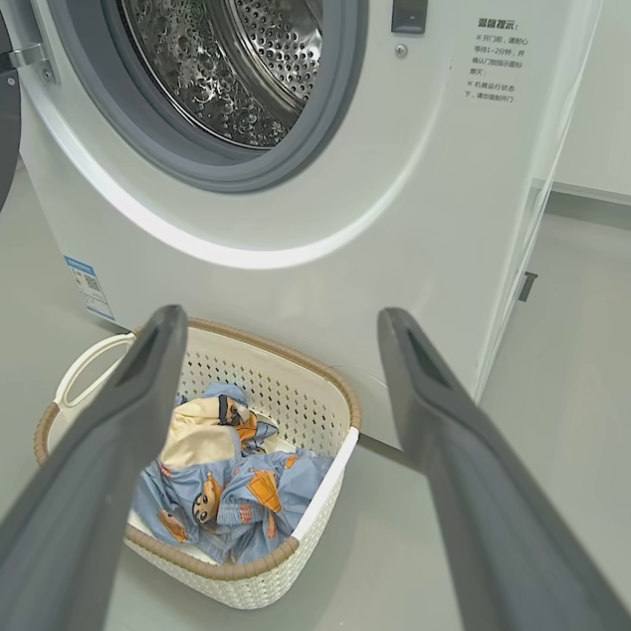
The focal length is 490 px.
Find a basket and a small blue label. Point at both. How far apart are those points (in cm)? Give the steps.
Basket: at (233, 595), depth: about 40.5 cm
Small blue label: at (88, 282), depth: about 70.4 cm
Offset across the image: about 34.2 cm
Depth offset = 70.4 - 40.5 = 29.9 cm
Total distance = sqrt(offset across the image^2 + depth offset^2) = sqrt(34.2^2 + 29.9^2) = 45.4 cm
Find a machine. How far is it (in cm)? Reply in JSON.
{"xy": [450, 184], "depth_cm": 33.6}
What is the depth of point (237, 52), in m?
0.704
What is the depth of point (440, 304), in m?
0.396
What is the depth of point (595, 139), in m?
0.820
